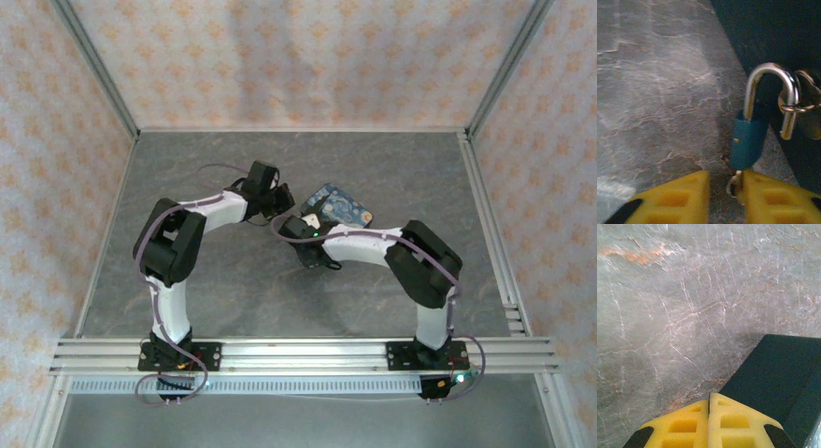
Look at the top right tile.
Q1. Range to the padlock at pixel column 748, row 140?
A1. I'd estimate 8.1 centimetres.

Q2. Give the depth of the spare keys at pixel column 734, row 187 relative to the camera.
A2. 9.6 centimetres.

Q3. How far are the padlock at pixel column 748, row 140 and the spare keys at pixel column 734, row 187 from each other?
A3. I get 3.2 centimetres.

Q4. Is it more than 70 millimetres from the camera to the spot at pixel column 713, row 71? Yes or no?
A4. Yes.

